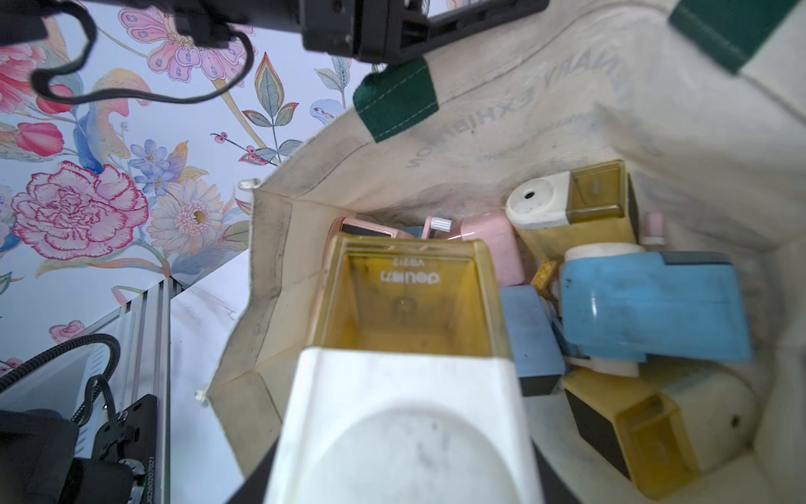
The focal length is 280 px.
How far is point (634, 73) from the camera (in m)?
0.137
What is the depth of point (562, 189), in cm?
20.9
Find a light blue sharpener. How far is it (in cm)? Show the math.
Position in the image: (659, 303)
Edges: (656, 252), (656, 353)
Span in the image = 353 - 252 = 101 px
Real span ≈ 5.4 cm
Depth = focal length · real span / span in the image = 280 · 5.4 / 101 = 15.0 cm
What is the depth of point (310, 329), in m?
0.065
